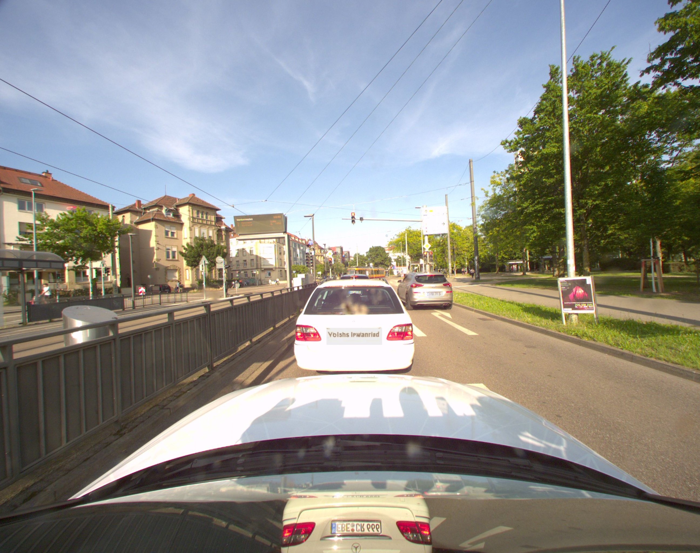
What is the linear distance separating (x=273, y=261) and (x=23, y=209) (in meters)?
46.6

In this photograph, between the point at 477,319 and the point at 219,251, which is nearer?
the point at 477,319

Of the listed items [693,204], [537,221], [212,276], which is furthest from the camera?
[212,276]

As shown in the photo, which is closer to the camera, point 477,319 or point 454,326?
point 454,326

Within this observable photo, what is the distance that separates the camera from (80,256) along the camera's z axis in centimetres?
2838

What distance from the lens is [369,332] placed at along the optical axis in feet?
12.0

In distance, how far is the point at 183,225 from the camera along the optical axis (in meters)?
47.6

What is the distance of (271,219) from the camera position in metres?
8.63

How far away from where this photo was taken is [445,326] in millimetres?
7653

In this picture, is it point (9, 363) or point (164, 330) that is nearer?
point (164, 330)

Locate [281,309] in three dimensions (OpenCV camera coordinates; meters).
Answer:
(-2.04, 0.94, 7.28)

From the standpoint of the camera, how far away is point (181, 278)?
156 feet

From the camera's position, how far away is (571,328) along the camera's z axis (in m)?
6.25

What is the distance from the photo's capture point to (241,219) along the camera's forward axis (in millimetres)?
8608

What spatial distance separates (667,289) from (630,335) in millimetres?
11461

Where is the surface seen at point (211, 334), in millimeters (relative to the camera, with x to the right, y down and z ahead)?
(-2068, 856, 3784)

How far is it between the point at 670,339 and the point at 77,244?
42.9 m

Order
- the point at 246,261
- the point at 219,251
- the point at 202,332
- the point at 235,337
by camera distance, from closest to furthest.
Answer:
the point at 202,332
the point at 235,337
the point at 219,251
the point at 246,261

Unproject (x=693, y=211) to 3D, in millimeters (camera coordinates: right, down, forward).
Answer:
(10412, -1924, 8064)

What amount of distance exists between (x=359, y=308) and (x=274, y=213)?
608 centimetres

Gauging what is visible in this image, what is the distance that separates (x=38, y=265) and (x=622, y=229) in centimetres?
2619

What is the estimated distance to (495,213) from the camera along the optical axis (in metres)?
21.0

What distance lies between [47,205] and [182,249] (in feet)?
49.3
